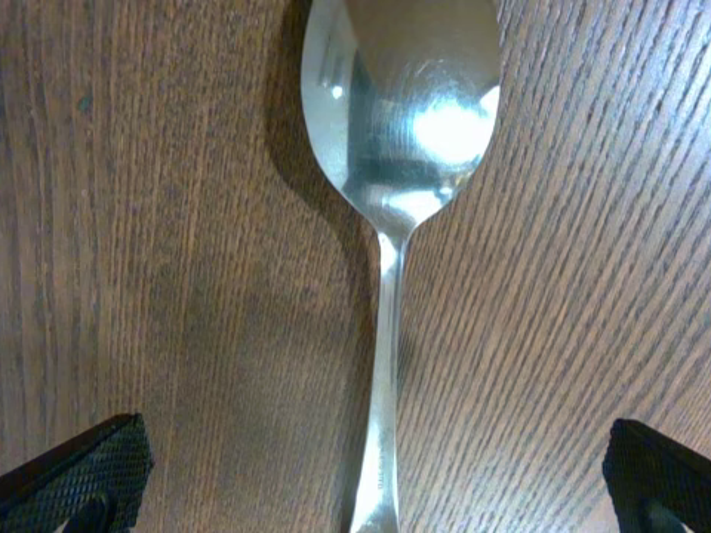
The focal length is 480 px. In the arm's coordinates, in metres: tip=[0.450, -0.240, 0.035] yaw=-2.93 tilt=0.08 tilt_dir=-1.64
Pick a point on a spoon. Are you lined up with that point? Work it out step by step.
Spoon: pixel (399, 54)
Going straight down, the gripper lands at: (370, 342)
Error right in the picture ≈ 0.005 m
Error up in the picture ≈ 0.072 m
Picture right, in the arm's axes = (cos(yaw), sin(yaw)) = (cos(-2.93), sin(-2.93)) = (-0.978, -0.210)
Picture up, in the arm's axes = (-sin(yaw), cos(yaw)) = (0.210, -0.978)
Move = error right × picture right + error up × picture up = 0.005 × (-0.978, -0.210) + 0.072 × (0.210, -0.978) = (0.010, -0.071) m
Goal = tip + move = (0.450, -0.240) + (0.010, -0.071) = (0.460, -0.311) m
Length of the move = √(0.010² + (-0.071)²) = 0.072 m
Lined up (within 0.02 m)? 0.072 ≥ 0.02, so no
